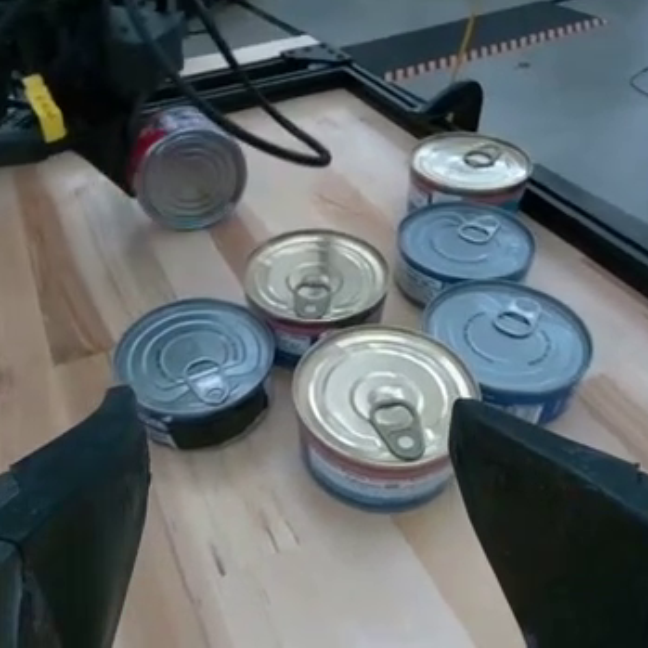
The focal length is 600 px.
If the photo were rotated 180 degrees, which side would the blue-sided tin at pixel <194, 353> end up on, left or right?
Right.
A crop window starts centred on the image; to bring it closer to the blue-sided tin at pixel <194, 353>, should it slide left or right?
Left.
